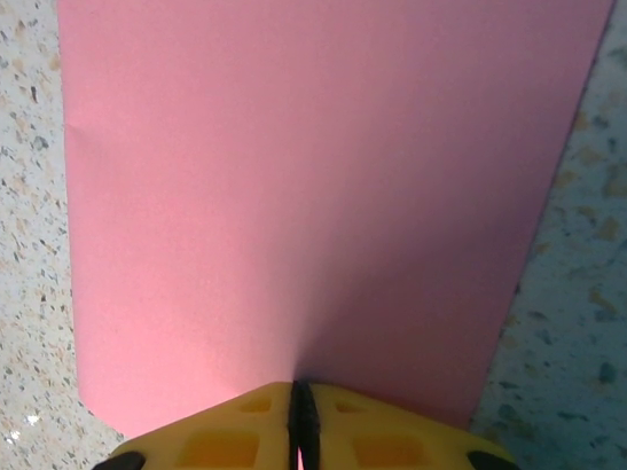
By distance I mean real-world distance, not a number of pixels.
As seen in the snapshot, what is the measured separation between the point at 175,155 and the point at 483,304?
0.207ft

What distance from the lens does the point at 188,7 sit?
0.257ft

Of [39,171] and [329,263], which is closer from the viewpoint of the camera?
[329,263]

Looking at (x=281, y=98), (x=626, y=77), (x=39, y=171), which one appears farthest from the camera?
(x=39, y=171)

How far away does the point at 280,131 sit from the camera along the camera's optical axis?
77 mm

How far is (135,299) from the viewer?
0.353ft

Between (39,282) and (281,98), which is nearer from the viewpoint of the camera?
(281,98)

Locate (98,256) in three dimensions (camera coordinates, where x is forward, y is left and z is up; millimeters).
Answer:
(110, 54, -5)

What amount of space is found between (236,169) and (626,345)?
0.218ft

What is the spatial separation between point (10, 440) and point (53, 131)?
0.459 ft

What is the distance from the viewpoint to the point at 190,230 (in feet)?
0.304

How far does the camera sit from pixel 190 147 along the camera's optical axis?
8.7 cm

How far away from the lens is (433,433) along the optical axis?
0.068m

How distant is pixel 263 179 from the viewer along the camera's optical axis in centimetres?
8.1

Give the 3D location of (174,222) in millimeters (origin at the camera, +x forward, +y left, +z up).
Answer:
(94, 30, 3)

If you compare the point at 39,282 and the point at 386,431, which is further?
the point at 39,282

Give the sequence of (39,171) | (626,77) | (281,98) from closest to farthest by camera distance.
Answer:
(626,77) → (281,98) → (39,171)

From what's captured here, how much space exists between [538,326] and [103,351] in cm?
10.8

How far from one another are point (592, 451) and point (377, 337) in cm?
3.6

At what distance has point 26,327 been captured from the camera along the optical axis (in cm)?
14.1

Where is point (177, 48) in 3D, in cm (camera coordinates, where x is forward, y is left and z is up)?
(8.2, 2.5, 3.4)

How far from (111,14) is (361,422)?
0.089 m

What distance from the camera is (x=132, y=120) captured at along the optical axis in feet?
0.302
